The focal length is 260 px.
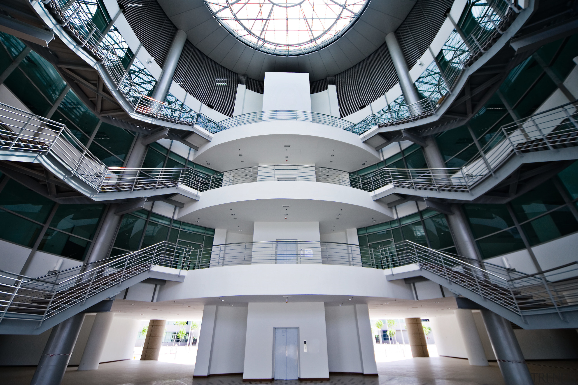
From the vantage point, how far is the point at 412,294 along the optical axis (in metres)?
13.1

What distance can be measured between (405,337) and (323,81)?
169 ft

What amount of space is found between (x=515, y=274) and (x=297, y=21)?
24096 mm

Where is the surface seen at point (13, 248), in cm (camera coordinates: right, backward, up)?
(-991, -948, -201)

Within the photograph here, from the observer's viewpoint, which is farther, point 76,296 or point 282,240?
point 282,240

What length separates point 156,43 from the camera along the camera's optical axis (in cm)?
1855

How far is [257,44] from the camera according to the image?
944 inches

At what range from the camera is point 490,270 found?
11250 mm

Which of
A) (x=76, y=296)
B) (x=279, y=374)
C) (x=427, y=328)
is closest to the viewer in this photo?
(x=76, y=296)

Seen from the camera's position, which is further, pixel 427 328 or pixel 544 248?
pixel 427 328

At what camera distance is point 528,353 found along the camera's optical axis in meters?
15.6

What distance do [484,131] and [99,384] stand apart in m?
20.3

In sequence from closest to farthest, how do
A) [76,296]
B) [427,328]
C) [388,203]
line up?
[76,296] → [388,203] → [427,328]

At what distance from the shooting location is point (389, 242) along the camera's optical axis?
15.5m

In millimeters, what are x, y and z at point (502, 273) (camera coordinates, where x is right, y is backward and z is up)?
(8626, -10688, -3300)

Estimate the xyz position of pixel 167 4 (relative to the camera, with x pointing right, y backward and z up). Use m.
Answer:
(-8.94, -19.45, 13.88)

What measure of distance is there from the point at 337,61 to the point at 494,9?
14.9 m

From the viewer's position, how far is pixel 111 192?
449 inches

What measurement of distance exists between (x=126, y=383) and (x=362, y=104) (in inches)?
874

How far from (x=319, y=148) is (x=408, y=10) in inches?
499

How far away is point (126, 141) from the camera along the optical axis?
1446 cm

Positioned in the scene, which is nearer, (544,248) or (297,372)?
(544,248)

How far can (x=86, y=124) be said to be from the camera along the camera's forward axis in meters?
12.6
